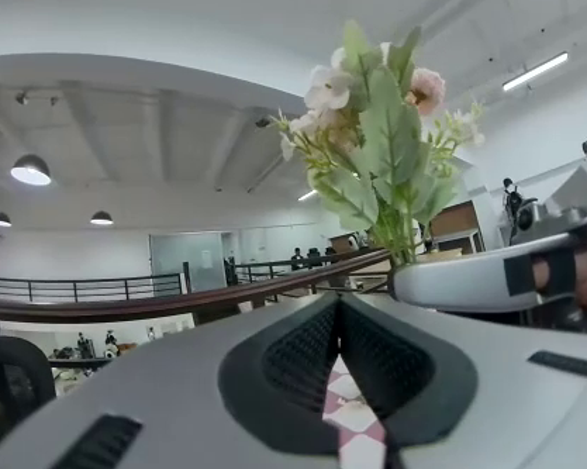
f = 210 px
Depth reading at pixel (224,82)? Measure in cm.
111.0
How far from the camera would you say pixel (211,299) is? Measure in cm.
94.1
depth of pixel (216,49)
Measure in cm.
104.0
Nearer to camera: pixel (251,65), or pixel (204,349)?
pixel (204,349)
